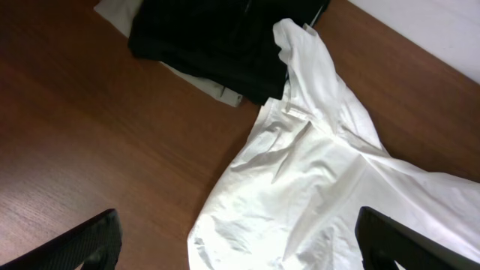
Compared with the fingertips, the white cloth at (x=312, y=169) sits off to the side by 4.8 inches to the right.
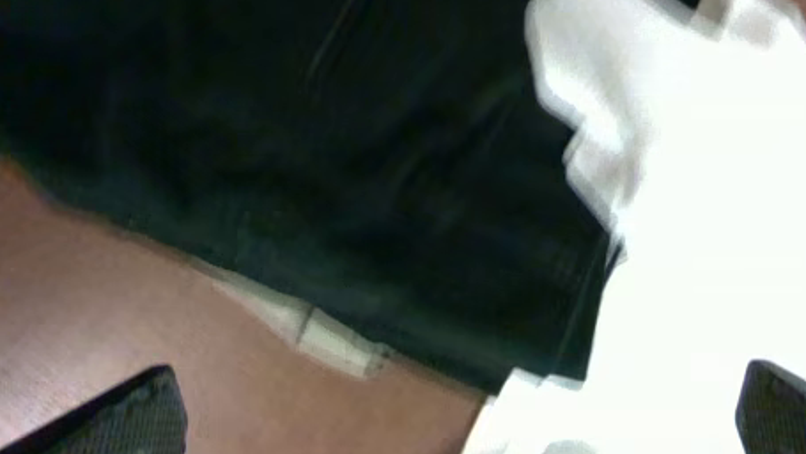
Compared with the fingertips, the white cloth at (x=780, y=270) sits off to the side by 4.4 inches to the right.
